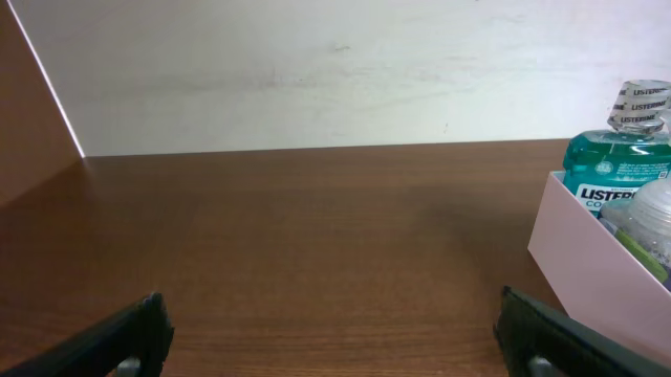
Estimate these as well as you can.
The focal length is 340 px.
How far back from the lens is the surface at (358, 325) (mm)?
roughly 292 millimeters
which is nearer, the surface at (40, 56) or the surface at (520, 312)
the surface at (520, 312)
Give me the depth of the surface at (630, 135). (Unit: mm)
roughly 262 millimeters
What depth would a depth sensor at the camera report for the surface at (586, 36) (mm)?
roughly 513 millimeters
